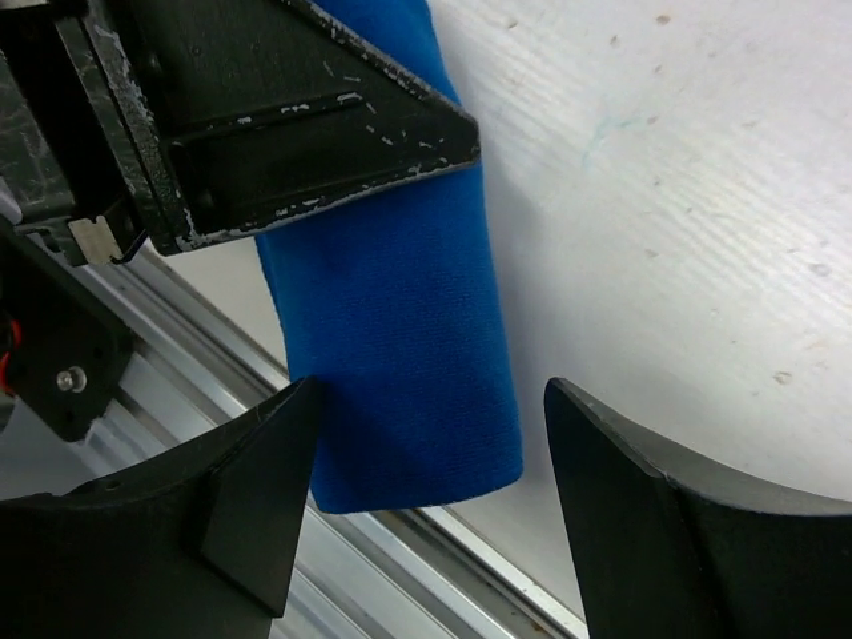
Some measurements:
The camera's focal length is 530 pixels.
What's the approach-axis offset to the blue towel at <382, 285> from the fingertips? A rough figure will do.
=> Around 1 in
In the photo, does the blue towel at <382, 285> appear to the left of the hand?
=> Yes
